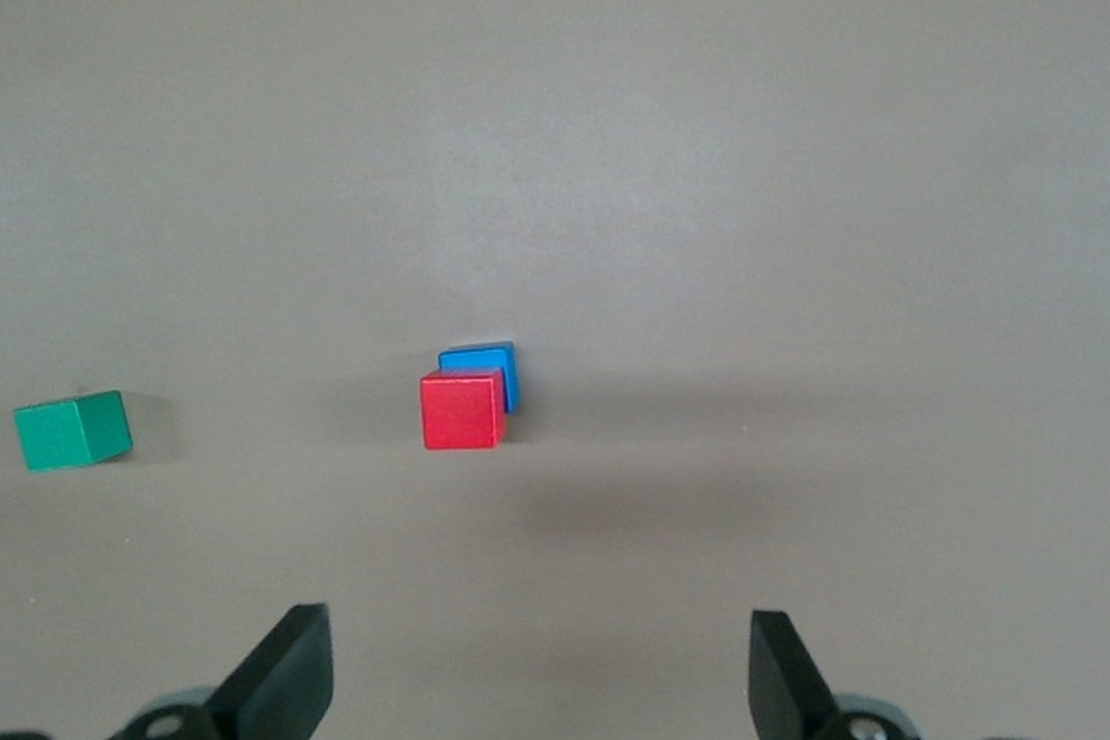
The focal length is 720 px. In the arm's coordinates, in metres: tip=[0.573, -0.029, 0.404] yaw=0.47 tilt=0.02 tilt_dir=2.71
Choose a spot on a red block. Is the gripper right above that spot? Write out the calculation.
Red block: at (464, 416)
Spot straight below the gripper: (582, 390)
Error right in the picture: about -0.076 m
Error up in the picture: about -0.004 m
Picture right, in the arm's axes = (cos(yaw), sin(yaw)) = (cos(0.47), sin(0.47)) = (0.892, 0.453)
Picture up, in the arm's axes = (-sin(yaw), cos(yaw)) = (-0.453, 0.892)
Move = error right * picture right + error up * picture up = -0.076 * (0.892, 0.453) + (-0.004) * (-0.453, 0.892) = (-0.066, -0.038) m
Target = tip + move = (0.573, -0.029) + (-0.066, -0.038) = (0.507, -0.067) m
Length of the move = sqrt((-0.066)^2 + (-0.038)^2) = 0.076 m
Lined up (within 0.02 m)? 0.076 >= 0.02, so no
